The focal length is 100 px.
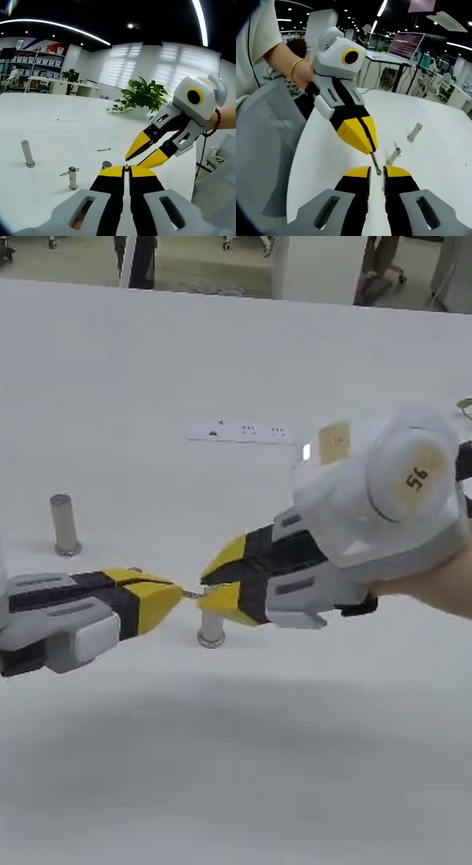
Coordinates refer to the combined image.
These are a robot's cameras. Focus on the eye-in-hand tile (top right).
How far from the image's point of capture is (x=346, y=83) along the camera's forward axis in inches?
6.67

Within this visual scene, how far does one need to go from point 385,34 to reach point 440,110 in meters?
5.567

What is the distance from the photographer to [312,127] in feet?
0.988

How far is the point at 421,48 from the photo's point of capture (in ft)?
3.967

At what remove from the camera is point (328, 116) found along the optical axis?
0.410ft

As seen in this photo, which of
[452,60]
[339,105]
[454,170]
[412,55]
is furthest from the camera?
[452,60]

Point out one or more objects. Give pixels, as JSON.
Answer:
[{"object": "thin steel cotter pin", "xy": [374, 160]}]

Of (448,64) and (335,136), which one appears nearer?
(335,136)

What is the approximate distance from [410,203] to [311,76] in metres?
0.192

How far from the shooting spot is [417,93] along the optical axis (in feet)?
7.539

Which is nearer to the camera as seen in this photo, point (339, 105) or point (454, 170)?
point (339, 105)

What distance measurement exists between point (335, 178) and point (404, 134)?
0.249m

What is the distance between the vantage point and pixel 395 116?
37.6cm

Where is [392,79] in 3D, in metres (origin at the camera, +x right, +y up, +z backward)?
(0.885, 0.931, -2.263)

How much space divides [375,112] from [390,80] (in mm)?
2228

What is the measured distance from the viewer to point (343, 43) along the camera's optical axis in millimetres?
113

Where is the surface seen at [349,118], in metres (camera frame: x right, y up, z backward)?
(-0.005, 0.000, -0.123)

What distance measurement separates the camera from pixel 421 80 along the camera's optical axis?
1.955 meters
